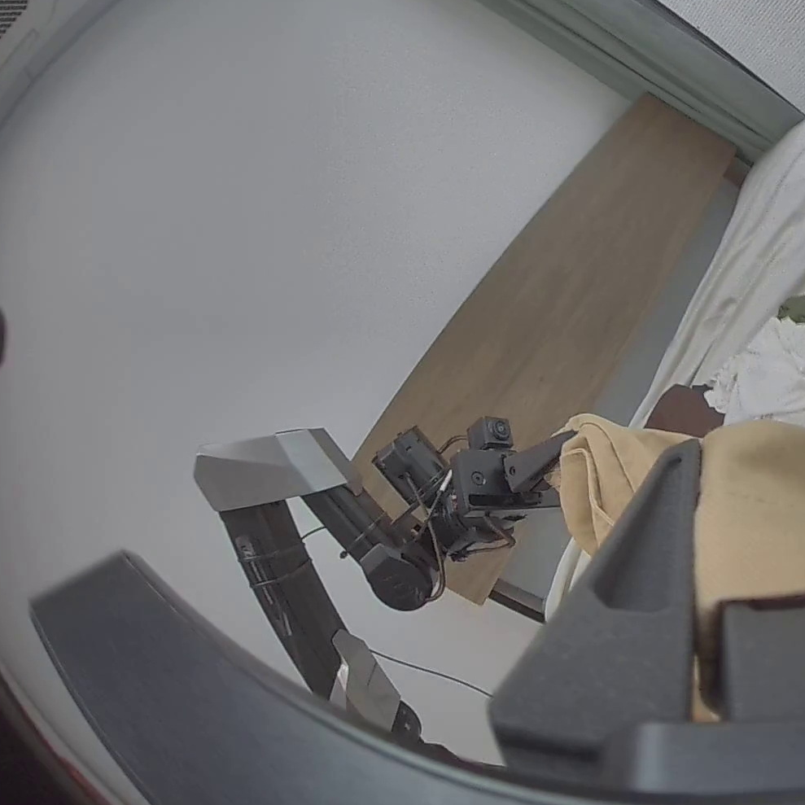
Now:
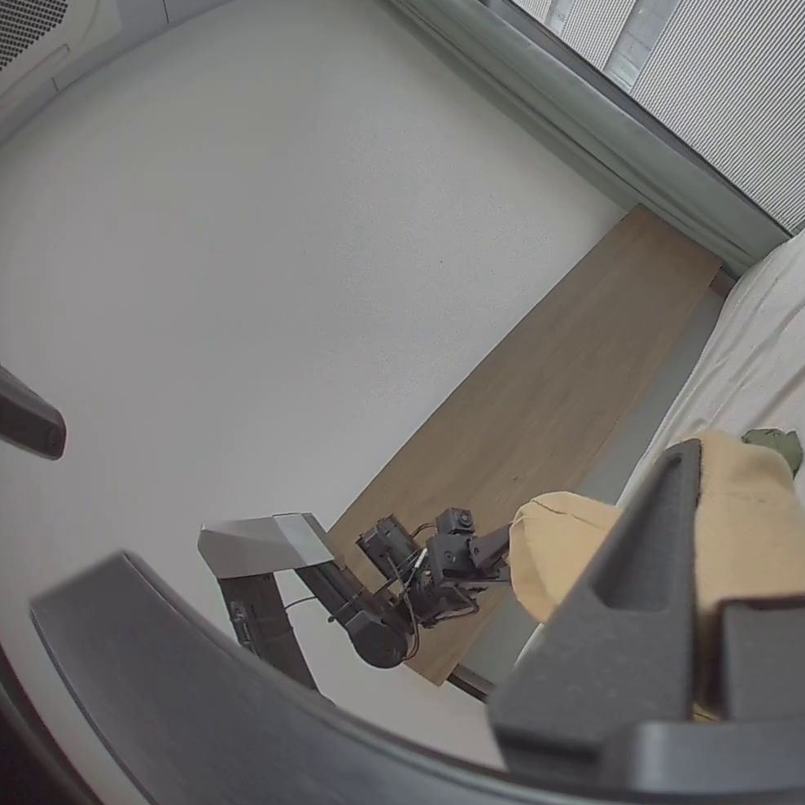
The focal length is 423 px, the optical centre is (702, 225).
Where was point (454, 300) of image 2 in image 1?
[462, 204]
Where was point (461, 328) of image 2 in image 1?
[472, 231]
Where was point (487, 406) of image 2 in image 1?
[507, 307]
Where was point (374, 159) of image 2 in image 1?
[363, 72]
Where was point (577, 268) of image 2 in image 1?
[587, 160]
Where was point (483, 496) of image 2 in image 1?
[511, 400]
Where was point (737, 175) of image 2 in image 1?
[749, 55]
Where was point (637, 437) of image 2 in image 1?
[663, 328]
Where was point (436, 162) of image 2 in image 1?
[429, 67]
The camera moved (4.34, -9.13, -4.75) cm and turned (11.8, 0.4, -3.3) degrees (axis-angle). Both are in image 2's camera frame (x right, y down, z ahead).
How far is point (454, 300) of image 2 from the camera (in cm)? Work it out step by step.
In image 1: (462, 204)
Lens distortion: too large to triangulate
Depth ≈ 109.8 cm
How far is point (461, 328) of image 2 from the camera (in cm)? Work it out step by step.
In image 1: (472, 231)
Lens distortion: too large to triangulate
Depth ≈ 106.5 cm
